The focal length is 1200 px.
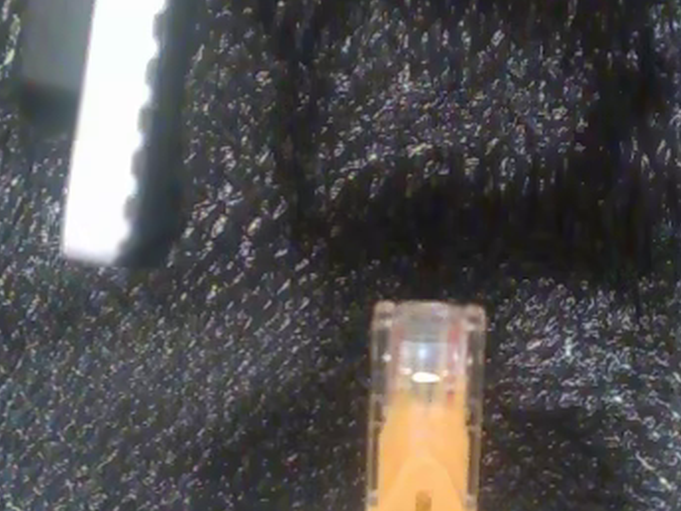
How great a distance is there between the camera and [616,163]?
386mm

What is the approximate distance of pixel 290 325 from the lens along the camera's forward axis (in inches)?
15.63

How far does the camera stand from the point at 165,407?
1.316 ft

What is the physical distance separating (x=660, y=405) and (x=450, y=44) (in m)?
0.136

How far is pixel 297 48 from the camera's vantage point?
1.343 feet

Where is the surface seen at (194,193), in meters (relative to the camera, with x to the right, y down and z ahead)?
(-0.048, -0.021, 0.410)

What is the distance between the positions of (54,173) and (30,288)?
4.0 cm

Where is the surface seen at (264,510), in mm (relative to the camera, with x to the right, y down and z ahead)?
(-24, 82, 388)

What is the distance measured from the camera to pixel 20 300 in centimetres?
41.6

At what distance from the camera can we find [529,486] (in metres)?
0.376

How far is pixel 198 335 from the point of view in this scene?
402mm

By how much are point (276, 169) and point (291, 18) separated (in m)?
0.051

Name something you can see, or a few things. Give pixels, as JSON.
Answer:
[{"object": "clear glossy plug", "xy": [430, 355]}]

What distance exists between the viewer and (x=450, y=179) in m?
0.395

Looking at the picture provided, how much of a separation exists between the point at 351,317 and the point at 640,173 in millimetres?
105
